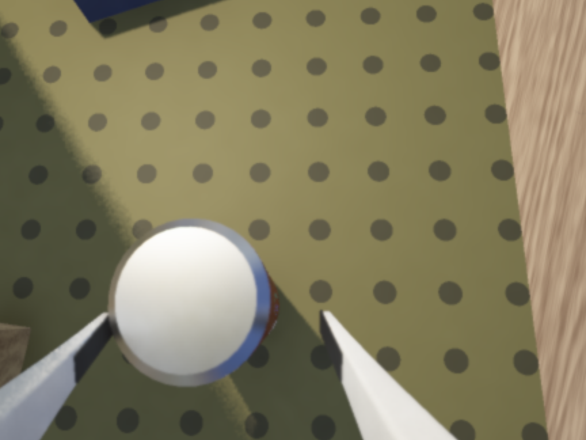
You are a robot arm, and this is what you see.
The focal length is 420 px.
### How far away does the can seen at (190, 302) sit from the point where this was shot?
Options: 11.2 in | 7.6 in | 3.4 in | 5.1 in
5.1 in

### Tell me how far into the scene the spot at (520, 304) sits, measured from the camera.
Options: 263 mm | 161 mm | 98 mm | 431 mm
263 mm

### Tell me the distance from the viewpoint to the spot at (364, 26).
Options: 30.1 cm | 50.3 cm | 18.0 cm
30.1 cm

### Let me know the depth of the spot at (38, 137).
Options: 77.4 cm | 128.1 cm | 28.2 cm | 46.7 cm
28.2 cm

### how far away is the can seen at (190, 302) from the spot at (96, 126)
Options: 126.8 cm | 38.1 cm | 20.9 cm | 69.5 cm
20.9 cm

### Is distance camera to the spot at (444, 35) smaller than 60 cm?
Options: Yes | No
Yes

